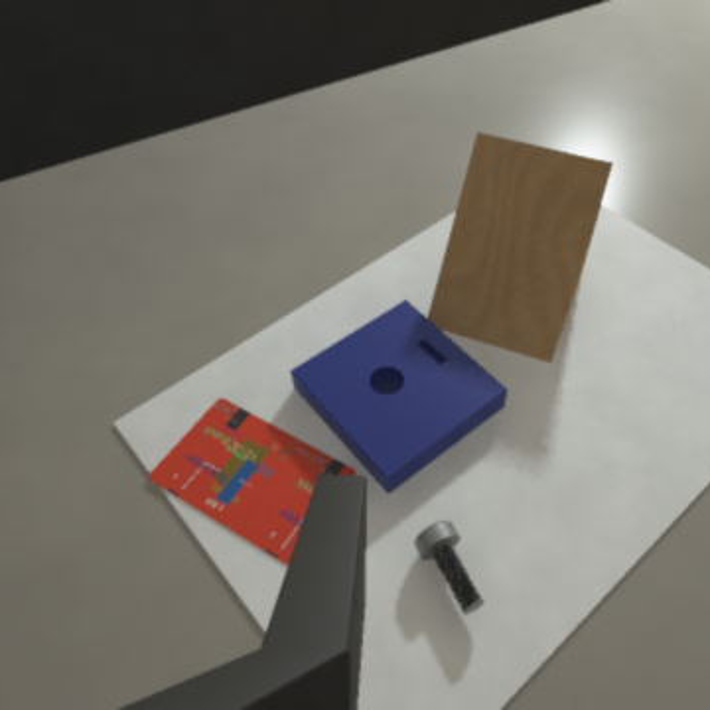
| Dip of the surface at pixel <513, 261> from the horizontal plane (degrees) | 47 degrees |
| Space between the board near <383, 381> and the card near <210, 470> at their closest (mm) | 5 mm |
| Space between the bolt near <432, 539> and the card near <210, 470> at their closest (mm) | 43 mm |
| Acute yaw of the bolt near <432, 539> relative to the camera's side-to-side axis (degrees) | 66 degrees |
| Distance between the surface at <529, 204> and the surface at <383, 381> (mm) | 121 mm |
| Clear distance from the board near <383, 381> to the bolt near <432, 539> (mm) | 29 mm |
